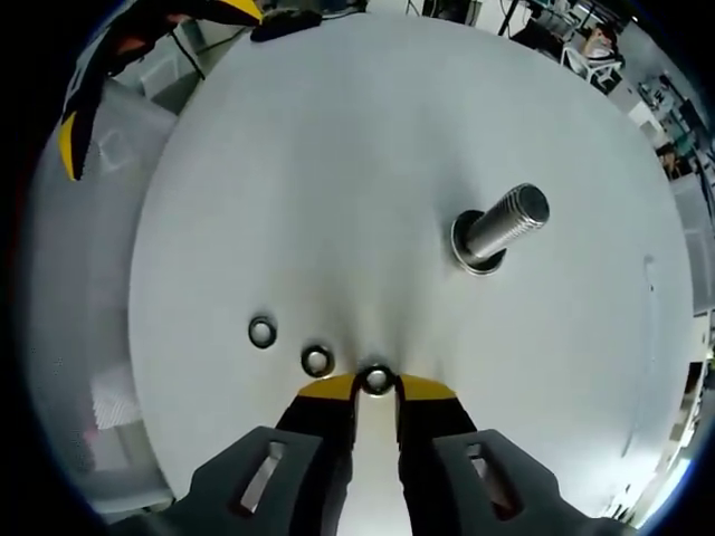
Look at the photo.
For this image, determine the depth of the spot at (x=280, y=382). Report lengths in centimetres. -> 12.3 cm
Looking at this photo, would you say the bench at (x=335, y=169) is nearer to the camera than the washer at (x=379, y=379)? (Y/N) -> N
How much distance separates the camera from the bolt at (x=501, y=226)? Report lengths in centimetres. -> 8.7 cm
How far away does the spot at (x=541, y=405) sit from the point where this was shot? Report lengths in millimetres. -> 118 mm
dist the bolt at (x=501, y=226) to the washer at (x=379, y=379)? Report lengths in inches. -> 4.0 in
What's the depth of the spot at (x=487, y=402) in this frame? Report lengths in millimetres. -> 120 mm
